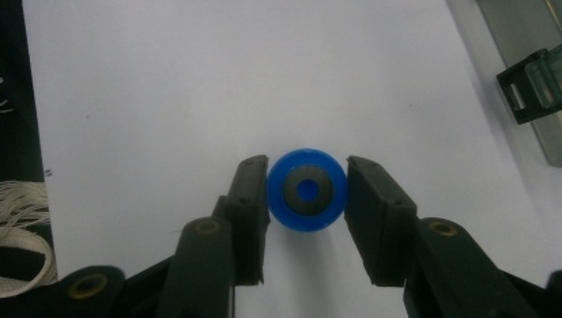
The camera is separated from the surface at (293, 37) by 5.8 in.
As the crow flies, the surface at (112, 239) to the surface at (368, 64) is 5.6 in.
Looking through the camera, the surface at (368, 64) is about 5.8 in away.
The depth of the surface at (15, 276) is 6.4 in.
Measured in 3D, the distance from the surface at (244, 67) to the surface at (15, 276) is 6.7 in.
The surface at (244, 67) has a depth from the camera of 5.6 in.
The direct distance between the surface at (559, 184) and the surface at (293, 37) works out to 5.8 in.
